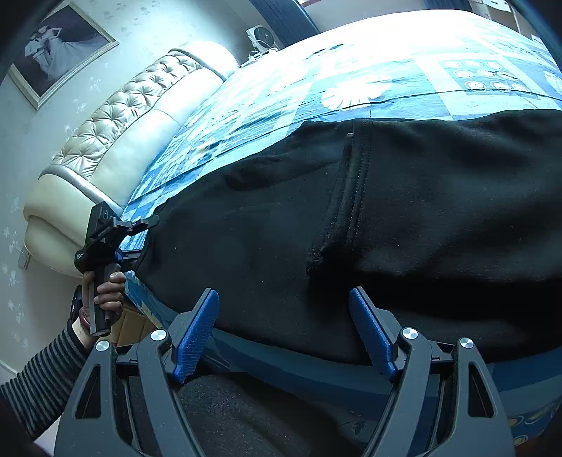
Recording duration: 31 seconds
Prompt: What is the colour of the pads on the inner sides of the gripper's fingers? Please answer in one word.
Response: Blue

Prompt: Can you tell how far the black pants at <403, 229> is from the camera?
Response: It's 4.3 inches away.

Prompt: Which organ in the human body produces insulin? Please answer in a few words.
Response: The pancreas

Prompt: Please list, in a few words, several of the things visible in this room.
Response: Bed, headboard, dark garment, framed picture, hand-held gripper

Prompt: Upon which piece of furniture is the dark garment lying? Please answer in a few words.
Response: On the bed

Prompt: Can you tell me whether the spot at pixel <126, 155> or the spot at pixel <394, 96> is closer to the camera?
Response: The spot at pixel <394, 96> is closest.

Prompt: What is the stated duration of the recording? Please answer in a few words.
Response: 31 seconds

